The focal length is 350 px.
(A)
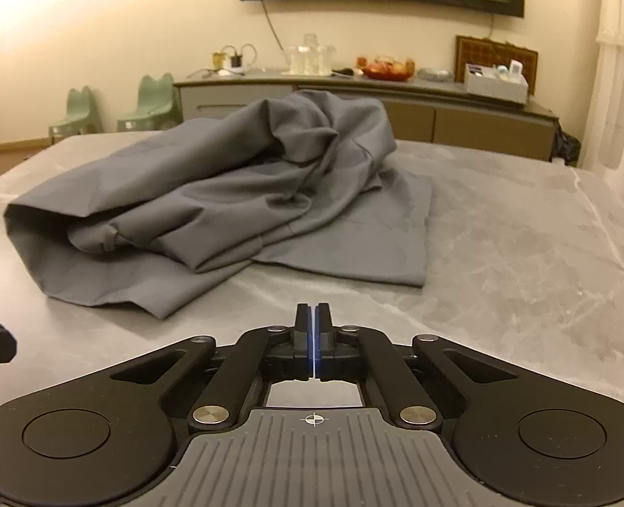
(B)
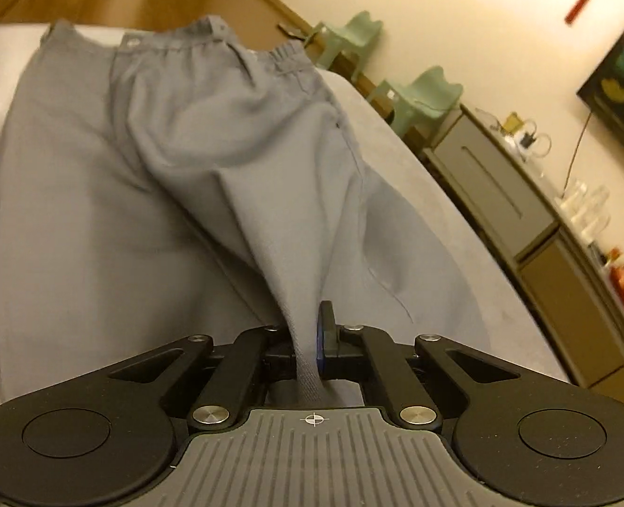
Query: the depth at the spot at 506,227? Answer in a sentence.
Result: The depth is 1229 mm.
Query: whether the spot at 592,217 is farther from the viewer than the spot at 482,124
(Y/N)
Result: N
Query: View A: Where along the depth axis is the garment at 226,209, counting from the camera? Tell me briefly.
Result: Roughly 290 mm.
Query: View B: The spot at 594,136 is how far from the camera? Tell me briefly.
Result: Close to 1133 mm.
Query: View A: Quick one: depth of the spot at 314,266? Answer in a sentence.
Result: The camera is 305 mm from the spot at 314,266.
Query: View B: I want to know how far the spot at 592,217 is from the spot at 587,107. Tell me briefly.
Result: About 574 mm.
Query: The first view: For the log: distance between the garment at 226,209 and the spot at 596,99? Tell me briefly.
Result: Around 1921 mm, point to point.
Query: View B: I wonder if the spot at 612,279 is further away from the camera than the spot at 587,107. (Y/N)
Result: N
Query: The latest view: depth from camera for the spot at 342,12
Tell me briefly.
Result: Close to 2175 mm.
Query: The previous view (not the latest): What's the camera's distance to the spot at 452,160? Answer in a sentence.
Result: The spot at 452,160 sits about 534 mm away.
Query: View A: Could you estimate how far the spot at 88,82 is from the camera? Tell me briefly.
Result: Looks like 1915 mm.
